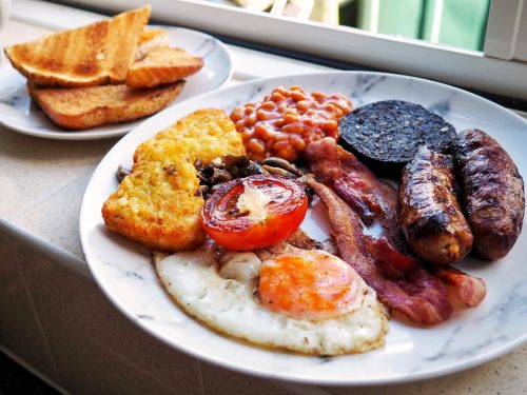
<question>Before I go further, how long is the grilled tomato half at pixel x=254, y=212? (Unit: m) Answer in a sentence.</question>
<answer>Taking its longest dimension, the grilled tomato half at pixel x=254, y=212 measures about 0.061 meters.</answer>
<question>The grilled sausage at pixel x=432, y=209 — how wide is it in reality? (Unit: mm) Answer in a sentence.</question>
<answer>From the image, the width of the grilled sausage at pixel x=432, y=209 is estimated at 34 millimeters.</answer>
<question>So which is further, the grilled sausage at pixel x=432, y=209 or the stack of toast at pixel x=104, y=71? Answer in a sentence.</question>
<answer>Of the grilled sausage at pixel x=432, y=209 and the stack of toast at pixel x=104, y=71, the one sitting further away is the stack of toast.</answer>
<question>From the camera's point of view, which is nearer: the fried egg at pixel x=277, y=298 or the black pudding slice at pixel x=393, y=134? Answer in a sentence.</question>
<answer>Checking the fried egg at pixel x=277, y=298 against the black pudding slice at pixel x=393, y=134, the one with less depth is the fried egg.</answer>
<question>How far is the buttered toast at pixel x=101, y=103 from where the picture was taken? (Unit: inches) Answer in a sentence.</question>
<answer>Looking through the camera, the buttered toast at pixel x=101, y=103 is about 25.9 inches away.</answer>
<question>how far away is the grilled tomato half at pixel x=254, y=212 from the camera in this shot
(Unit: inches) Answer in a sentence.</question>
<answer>The grilled tomato half at pixel x=254, y=212 is at a depth of 20.1 inches.</answer>
